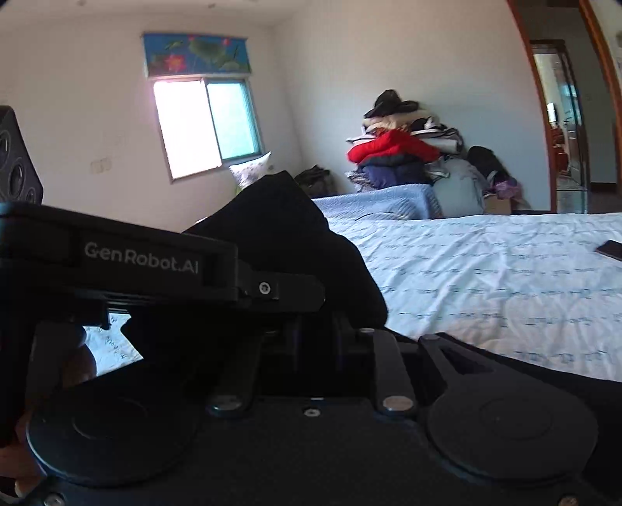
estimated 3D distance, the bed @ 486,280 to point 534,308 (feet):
0.4
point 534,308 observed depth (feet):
1.0
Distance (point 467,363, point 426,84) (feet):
9.1
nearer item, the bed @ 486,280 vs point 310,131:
bed @ 486,280
